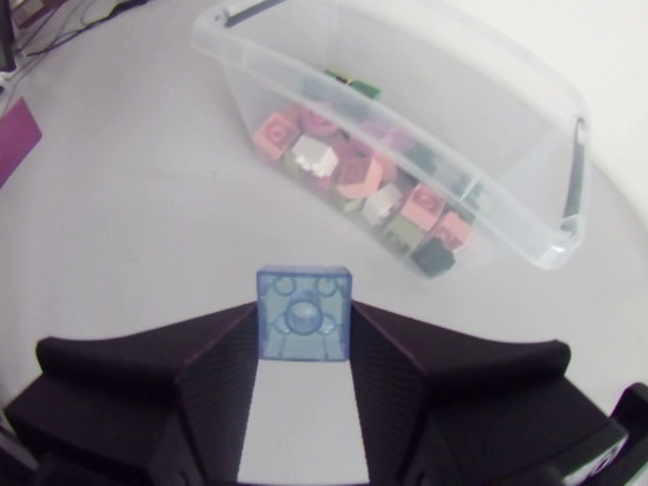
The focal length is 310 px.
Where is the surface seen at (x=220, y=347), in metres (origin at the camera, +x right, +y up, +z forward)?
(-0.022, -0.023, 0.060)

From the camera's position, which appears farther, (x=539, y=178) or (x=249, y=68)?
(x=539, y=178)

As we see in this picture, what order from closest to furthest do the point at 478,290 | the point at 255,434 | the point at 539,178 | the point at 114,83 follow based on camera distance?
1. the point at 539,178
2. the point at 255,434
3. the point at 478,290
4. the point at 114,83

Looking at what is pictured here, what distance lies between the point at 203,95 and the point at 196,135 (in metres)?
0.08

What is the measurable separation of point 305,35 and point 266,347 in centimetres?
29.4

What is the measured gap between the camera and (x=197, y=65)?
15.19 inches

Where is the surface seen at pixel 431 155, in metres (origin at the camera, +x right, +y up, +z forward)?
(0.049, 0.039, 0.129)

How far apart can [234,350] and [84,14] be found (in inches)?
41.92

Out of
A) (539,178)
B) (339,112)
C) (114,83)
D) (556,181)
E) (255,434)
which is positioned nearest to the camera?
(339,112)

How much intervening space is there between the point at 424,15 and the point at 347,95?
0.17 m

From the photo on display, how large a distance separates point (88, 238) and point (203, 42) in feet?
0.85

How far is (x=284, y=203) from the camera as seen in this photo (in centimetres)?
31.0

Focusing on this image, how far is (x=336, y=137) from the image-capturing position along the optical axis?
19.8 cm

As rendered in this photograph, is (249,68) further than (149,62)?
No

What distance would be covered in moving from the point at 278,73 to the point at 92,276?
288mm

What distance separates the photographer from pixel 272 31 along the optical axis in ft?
0.74

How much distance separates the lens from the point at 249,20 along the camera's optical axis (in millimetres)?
198

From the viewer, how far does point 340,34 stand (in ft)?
0.91

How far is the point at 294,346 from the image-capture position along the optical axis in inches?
3.88

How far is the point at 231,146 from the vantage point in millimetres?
332

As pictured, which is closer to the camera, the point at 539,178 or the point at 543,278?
the point at 539,178

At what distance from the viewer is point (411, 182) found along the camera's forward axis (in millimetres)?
180

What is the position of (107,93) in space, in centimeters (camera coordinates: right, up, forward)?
(-34.9, 23.9, 36.2)
